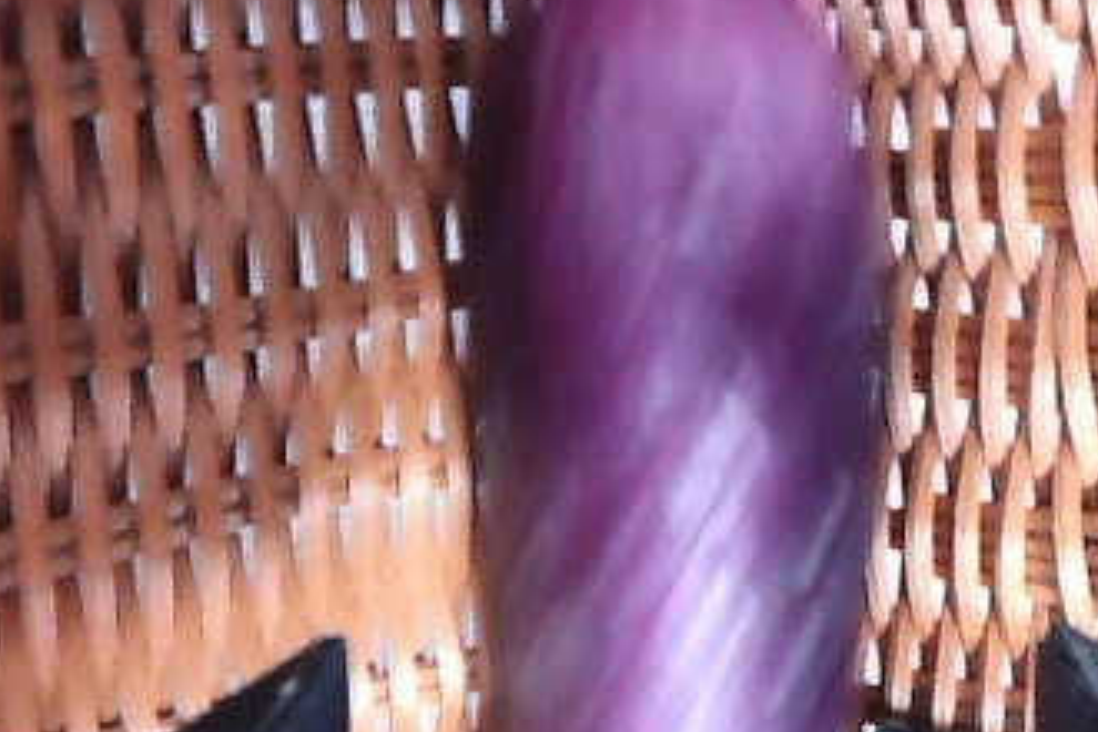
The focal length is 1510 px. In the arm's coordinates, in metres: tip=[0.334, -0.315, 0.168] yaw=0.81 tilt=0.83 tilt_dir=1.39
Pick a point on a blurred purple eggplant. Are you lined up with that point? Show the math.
Blurred purple eggplant: pixel (673, 570)
Where the gripper would land, going straight down: (696, 680)
Error right in the picture ~ 0.018 m
Error up in the picture ~ 0.007 m
Picture right, in the arm's axes = (cos(yaw), sin(yaw)) = (cos(0.81), sin(0.81)) = (0.689, 0.724)
Picture up, in the arm's axes = (-sin(yaw), cos(yaw)) = (-0.724, 0.689)
Move = error right * picture right + error up * picture up = 0.018 * (0.689, 0.724) + 0.007 * (-0.724, 0.689) = (0.007, 0.018) m
Target = tip + move = (0.334, -0.315) + (0.007, 0.018) = (0.341, -0.297) m
Length of the move = sqrt(0.007**2 + 0.018**2) = 0.019 m
Lined up (within 0.02 m)? 0.019 < 0.02, so yes
